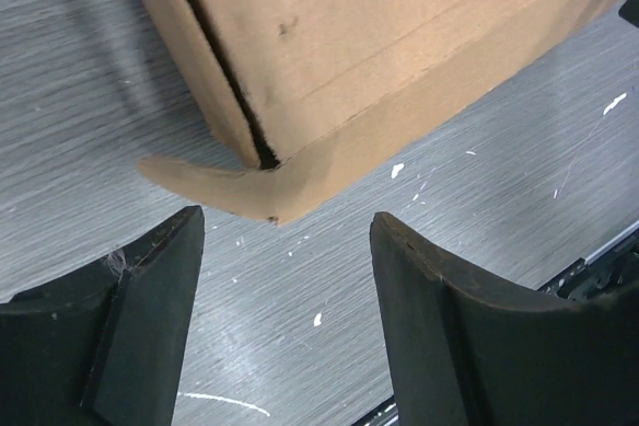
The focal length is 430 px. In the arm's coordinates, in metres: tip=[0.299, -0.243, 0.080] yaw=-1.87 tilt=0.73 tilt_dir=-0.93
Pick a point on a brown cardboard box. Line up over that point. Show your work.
Brown cardboard box: pixel (330, 29)
Going straight down, the gripper lands at: (268, 202)
Error right in the image ≈ 0.016 m
Error up in the image ≈ 0.061 m
Image right, in the arm's axes = (cos(yaw), sin(yaw)) = (cos(-1.87), sin(-1.87)) = (-0.295, -0.956)
Image up, in the arm's axes = (-sin(yaw), cos(yaw)) = (0.956, -0.295)
Move = error right × image right + error up × image up = 0.016 × (-0.295, -0.956) + 0.061 × (0.956, -0.295) = (0.054, -0.033) m
Goal = tip + move = (0.299, -0.243) + (0.054, -0.033) = (0.353, -0.276) m
Length of the move = √(0.054² + (-0.033)²) = 0.063 m
Lined up already (within 0.02 m)? 0.063 ≥ 0.02, so no
